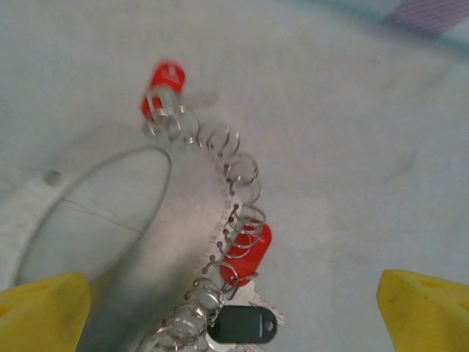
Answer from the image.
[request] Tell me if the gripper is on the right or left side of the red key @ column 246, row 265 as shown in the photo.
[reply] left
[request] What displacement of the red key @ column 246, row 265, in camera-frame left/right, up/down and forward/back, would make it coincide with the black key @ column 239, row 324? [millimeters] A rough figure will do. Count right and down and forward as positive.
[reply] (-5, 37, -9)
